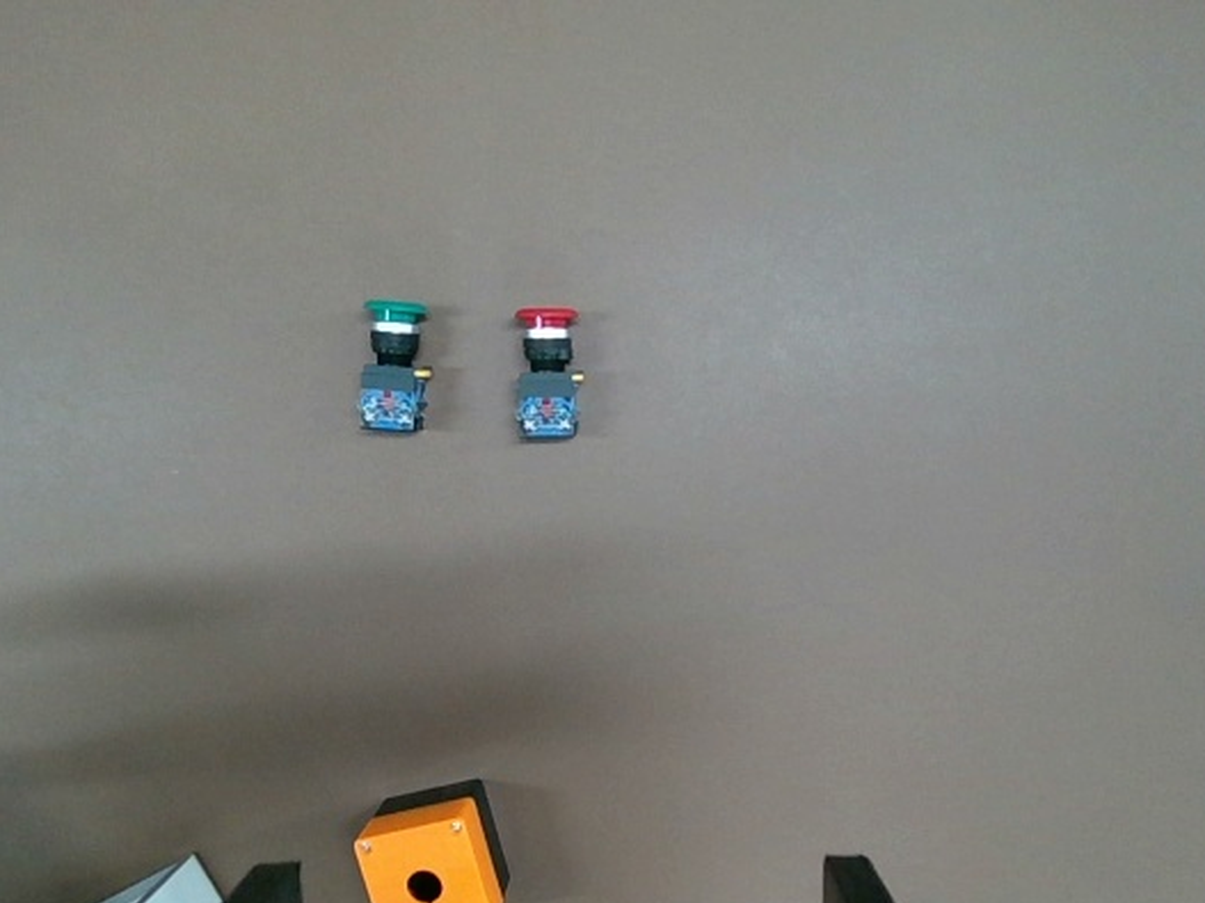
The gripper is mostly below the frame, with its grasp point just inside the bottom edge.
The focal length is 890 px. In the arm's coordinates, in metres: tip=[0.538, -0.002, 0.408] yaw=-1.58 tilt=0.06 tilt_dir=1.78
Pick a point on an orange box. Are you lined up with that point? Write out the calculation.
Orange box: pixel (431, 862)
Spot straight below the gripper: (639, 561)
Offset right in the picture ≈ -0.128 m
Offset up in the picture ≈ -0.179 m
Picture right, in the arm's axes = (cos(yaw), sin(yaw)) = (cos(-1.58), sin(-1.58)) = (-0.009, -1.000)
Picture up, in the arm's axes = (-sin(yaw), cos(yaw)) = (1.000, -0.009)
Move = offset right * picture right + offset up * picture up = -0.128 * (-0.009, -1.000) + (-0.179) * (1.000, -0.009) = (-0.178, 0.130) m
Target = tip + move = (0.538, -0.002) + (-0.178, 0.130) = (0.360, 0.128) m
Distance to move = sqrt((-0.178)^2 + 0.130^2) = 0.220 m
Lined up (within 0.02 m)? 0.220 >= 0.02, so no
